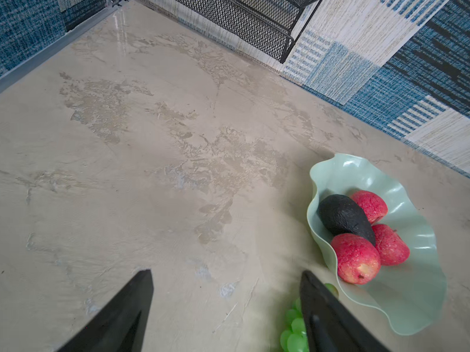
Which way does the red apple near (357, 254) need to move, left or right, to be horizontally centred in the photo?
left
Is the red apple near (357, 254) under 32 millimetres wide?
no
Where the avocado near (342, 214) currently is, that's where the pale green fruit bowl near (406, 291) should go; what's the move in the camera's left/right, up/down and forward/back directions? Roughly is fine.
84 millimetres left, then 98 millimetres up, then 10 millimetres forward
